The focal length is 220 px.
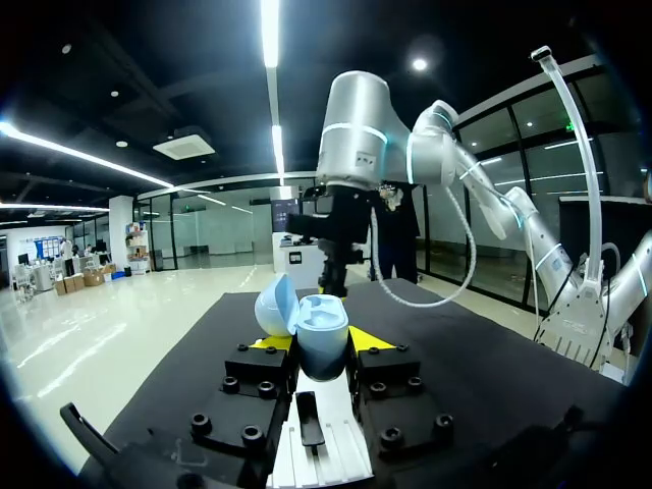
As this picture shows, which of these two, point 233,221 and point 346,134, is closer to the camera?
point 346,134

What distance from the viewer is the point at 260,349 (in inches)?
3.31

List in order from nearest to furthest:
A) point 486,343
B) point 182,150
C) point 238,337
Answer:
point 486,343 < point 238,337 < point 182,150

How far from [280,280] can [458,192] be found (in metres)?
3.305

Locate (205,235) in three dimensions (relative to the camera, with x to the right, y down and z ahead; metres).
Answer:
(-3.075, -0.308, 4.670)

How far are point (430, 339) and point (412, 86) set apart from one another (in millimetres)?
3004

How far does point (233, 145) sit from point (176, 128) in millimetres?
1272

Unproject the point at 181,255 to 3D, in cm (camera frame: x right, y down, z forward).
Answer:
(-376.6, 17.6, 453.4)

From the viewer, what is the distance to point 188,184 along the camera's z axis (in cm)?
440.4

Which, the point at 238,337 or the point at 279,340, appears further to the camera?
the point at 238,337

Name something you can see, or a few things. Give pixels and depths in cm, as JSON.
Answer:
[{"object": "case", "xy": [307, 319], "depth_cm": 10.2}]

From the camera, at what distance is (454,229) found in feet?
9.459

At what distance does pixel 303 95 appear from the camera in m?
2.339

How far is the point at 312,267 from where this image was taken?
258.4 cm

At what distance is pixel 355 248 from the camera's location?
29.2 centimetres

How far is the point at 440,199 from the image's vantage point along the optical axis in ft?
10.349

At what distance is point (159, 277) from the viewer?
12.168 feet

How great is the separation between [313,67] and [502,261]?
3.211m
